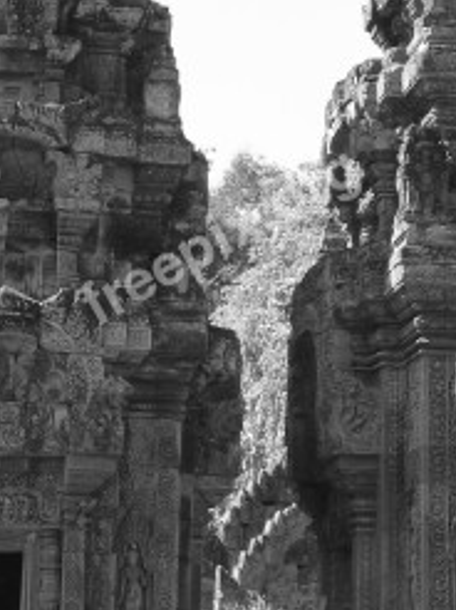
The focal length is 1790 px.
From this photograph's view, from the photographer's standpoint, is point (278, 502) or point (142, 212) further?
point (278, 502)

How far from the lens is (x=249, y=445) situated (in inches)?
1772

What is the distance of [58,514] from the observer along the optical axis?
16.1m

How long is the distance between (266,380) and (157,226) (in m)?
28.8

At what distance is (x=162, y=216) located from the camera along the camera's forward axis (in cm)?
1816

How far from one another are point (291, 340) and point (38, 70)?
4.40 meters

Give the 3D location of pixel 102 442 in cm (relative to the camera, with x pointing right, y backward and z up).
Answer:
(-110, -1583, -121)

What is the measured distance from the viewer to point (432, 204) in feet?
57.9

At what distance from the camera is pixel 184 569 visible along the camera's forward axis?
18.0m

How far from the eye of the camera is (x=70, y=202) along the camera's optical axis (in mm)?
17061

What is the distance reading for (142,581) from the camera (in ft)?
54.8

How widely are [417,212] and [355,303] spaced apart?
3.72 ft

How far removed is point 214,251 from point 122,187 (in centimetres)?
114

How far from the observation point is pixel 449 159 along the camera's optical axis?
17973mm

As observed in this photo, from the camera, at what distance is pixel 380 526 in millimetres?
17958

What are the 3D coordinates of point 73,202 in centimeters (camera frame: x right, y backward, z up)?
(-147, -1706, 97)

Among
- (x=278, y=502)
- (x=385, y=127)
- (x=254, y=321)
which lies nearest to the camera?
(x=385, y=127)

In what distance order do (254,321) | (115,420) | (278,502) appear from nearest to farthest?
(115,420)
(278,502)
(254,321)

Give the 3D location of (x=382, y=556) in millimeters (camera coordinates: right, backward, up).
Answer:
(1556, -17954, -2528)

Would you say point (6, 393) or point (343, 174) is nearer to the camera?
point (6, 393)

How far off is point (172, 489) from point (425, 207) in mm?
3726

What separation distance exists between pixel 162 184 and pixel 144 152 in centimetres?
38
